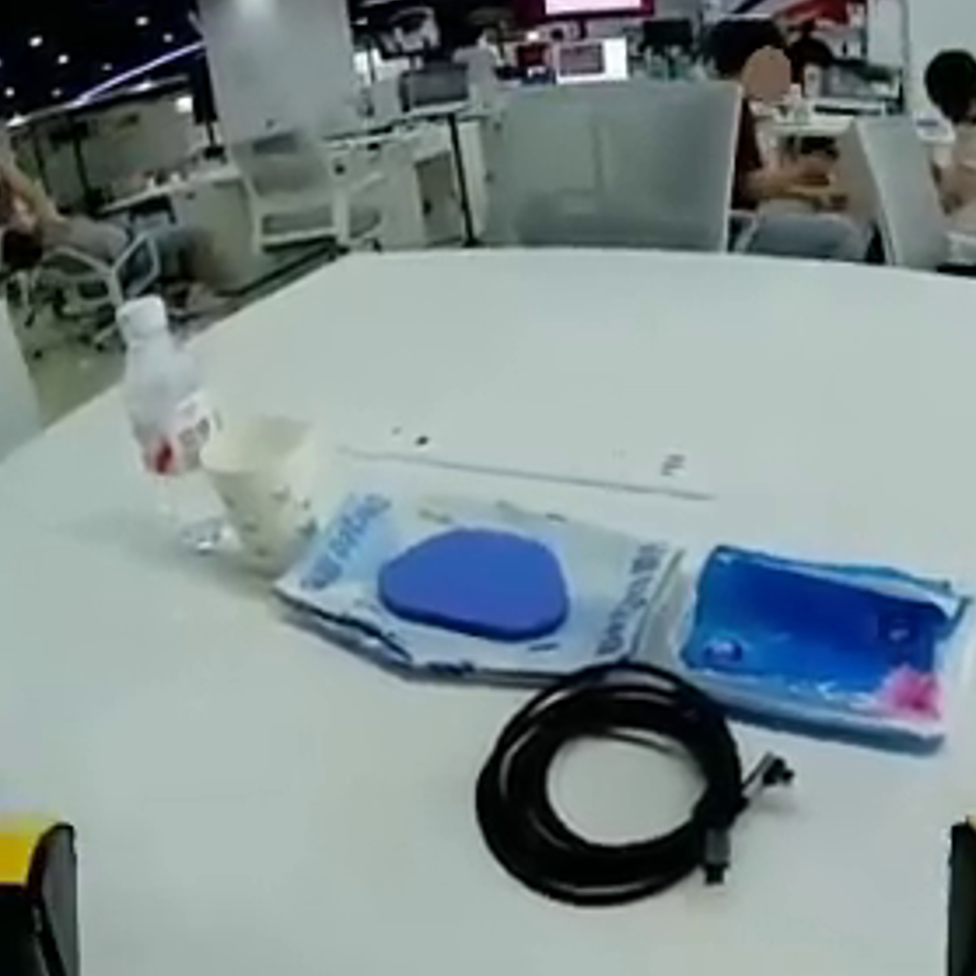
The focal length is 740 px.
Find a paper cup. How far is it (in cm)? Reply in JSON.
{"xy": [260, 463], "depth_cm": 46.2}
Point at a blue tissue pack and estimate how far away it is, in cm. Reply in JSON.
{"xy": [446, 585], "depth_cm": 41.8}
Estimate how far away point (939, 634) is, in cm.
30.5
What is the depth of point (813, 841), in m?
0.268
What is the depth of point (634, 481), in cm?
51.6
